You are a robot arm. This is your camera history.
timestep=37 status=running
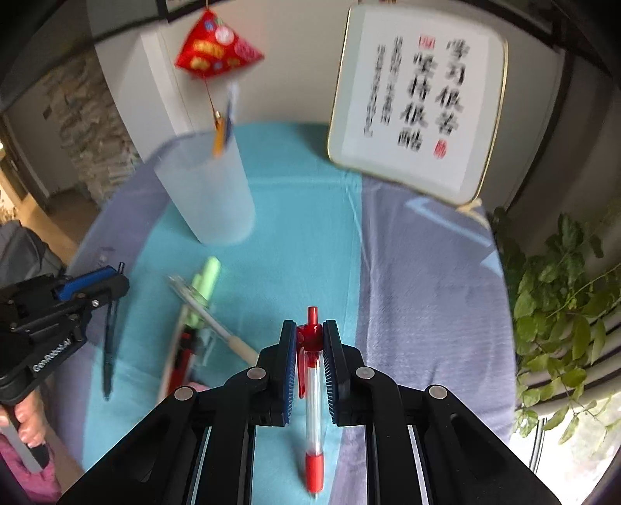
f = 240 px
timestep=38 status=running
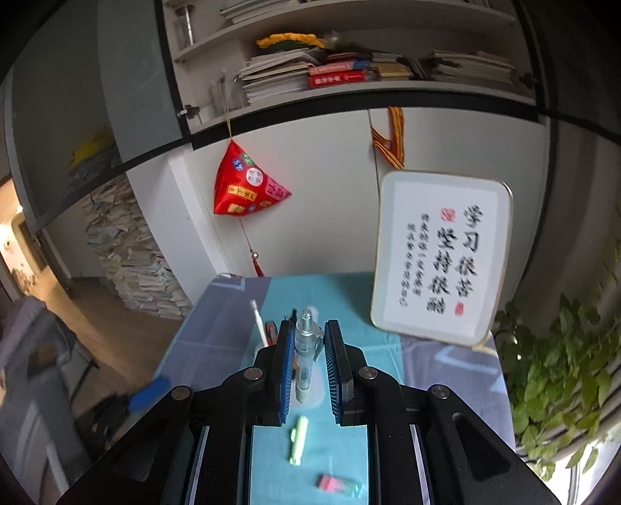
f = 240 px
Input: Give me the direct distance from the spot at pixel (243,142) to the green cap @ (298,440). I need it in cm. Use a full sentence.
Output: The distance from the spot at pixel (243,142) to the green cap @ (298,440) is 63.8 centimetres.
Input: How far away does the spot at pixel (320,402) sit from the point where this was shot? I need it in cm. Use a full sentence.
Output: Along the camera's viewing axis, the spot at pixel (320,402) is 28.4 centimetres out.
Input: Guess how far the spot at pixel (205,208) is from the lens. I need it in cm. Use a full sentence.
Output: The estimated depth of the spot at pixel (205,208) from the camera is 70.0 centimetres.
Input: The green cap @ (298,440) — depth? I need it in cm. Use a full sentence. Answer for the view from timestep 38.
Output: The distance between the camera and the green cap @ (298,440) comes out to 23.6 centimetres.
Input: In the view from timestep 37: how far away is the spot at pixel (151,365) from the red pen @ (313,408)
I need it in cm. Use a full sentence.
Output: The real-world distance between the red pen @ (313,408) and the spot at pixel (151,365) is approximately 15.1 centimetres.
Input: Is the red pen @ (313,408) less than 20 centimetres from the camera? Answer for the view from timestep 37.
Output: yes
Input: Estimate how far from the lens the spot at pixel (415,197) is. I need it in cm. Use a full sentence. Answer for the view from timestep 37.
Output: The camera is separated from the spot at pixel (415,197) by 24.7 centimetres.
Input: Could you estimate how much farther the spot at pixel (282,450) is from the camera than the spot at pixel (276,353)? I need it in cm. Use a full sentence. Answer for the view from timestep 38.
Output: Relative to the camera, the spot at pixel (282,450) is deeper than the spot at pixel (276,353) by 14.5 centimetres.
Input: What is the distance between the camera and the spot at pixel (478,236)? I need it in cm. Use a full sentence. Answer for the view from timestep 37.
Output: The distance from the camera to the spot at pixel (478,236) is 21.2 centimetres.
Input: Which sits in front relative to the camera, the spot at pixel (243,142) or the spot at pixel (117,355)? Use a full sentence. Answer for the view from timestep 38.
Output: Out of the spot at pixel (243,142) and the spot at pixel (117,355), closest to the camera is the spot at pixel (243,142).
